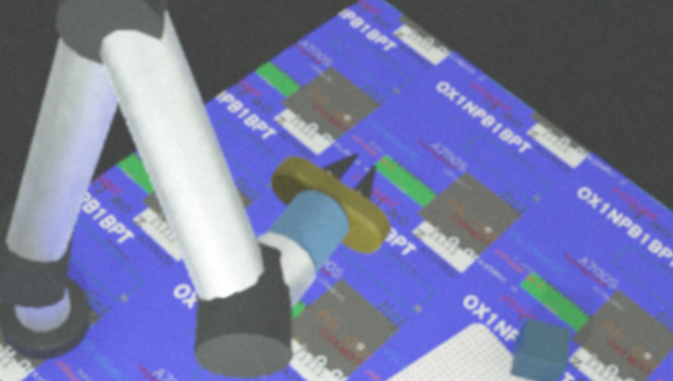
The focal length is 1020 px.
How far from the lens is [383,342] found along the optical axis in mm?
1356

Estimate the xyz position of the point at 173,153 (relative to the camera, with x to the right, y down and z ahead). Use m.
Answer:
(-0.136, -0.031, 0.852)

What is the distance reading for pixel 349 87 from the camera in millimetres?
1621

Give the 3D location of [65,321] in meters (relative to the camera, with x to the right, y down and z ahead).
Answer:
(-0.341, 0.165, 1.271)

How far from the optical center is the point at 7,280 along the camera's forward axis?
113.4cm

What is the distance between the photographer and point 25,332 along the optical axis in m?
1.25

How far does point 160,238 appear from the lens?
1405 millimetres

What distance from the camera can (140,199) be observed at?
1439mm

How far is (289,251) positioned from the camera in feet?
3.03

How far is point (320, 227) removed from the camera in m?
0.95

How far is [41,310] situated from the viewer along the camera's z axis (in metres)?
1.22

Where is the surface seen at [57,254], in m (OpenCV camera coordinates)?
(-0.313, 0.072, 1.136)
